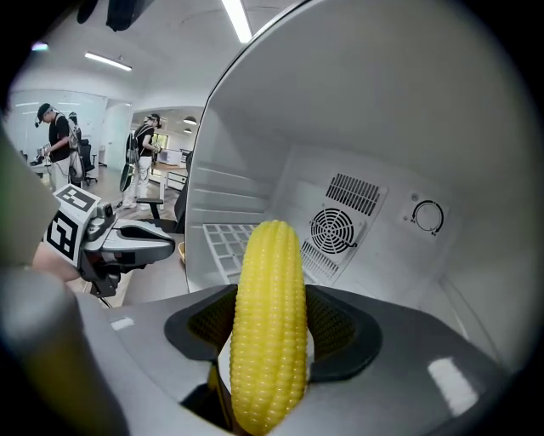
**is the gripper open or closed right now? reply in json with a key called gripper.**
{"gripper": "closed"}

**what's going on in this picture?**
a gripper is holding an ear of corn in front of an open, mostly empty fridge, with a couple of people standing in the room behind.

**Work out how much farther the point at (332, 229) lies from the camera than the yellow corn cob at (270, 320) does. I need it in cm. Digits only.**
14.7

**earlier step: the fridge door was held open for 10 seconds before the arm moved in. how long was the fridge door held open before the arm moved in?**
10 seconds

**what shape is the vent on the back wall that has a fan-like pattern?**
it's round.

